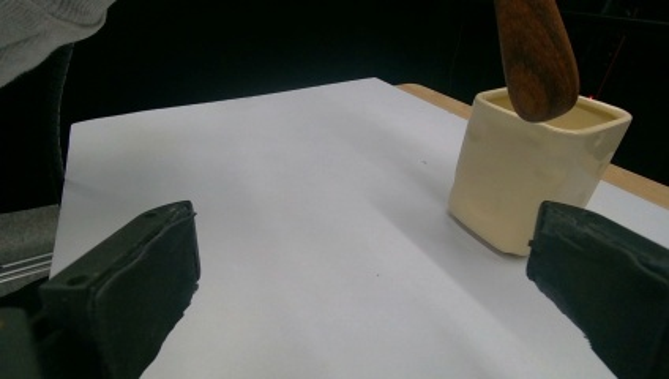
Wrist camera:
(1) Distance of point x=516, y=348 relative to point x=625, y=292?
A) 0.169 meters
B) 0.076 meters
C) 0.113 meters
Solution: A) 0.169 meters
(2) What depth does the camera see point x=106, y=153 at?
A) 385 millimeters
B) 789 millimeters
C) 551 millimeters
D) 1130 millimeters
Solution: A) 385 millimeters
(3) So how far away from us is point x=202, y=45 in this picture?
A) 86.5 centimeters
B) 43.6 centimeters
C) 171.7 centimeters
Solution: A) 86.5 centimeters
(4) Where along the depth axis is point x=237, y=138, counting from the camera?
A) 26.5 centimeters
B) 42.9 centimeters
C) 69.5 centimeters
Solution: B) 42.9 centimeters
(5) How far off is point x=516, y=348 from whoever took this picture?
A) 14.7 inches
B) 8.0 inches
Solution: B) 8.0 inches
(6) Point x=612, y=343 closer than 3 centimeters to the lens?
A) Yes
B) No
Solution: B) No
